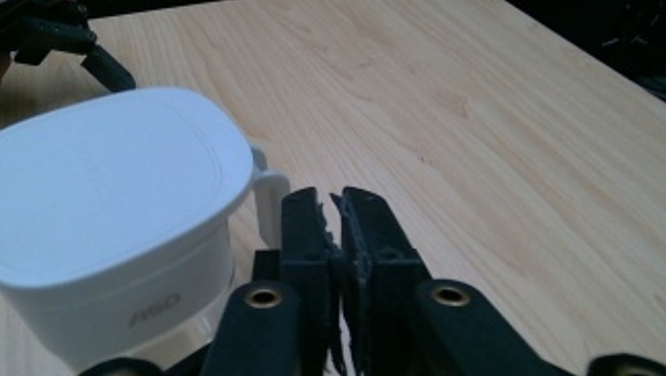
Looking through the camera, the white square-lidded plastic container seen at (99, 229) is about 125 mm away.
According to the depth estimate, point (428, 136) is 347 mm from the camera.
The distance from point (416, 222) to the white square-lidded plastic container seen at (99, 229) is 202 mm.
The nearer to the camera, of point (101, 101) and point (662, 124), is point (101, 101).
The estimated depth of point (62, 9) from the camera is 286 mm.
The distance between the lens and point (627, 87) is 426 mm.
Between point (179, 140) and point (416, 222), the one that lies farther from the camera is point (416, 222).
